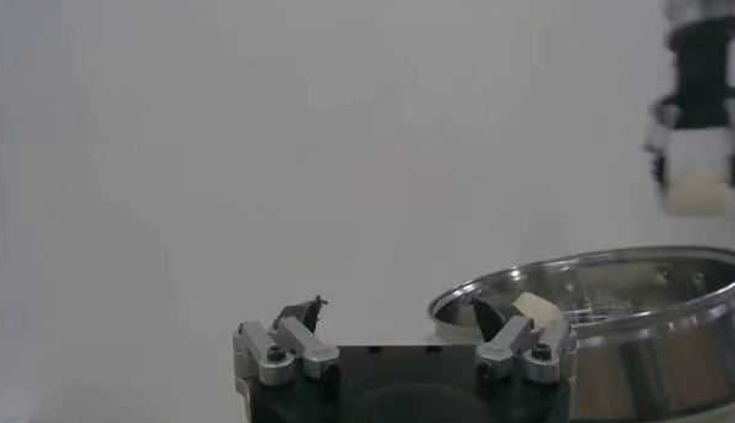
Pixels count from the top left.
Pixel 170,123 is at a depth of 66 centimetres.
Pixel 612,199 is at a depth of 75 centimetres.
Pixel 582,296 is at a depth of 49 centimetres.
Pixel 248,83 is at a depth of 67 centimetres.
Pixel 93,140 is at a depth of 64 centimetres.
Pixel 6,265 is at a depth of 63 centimetres.
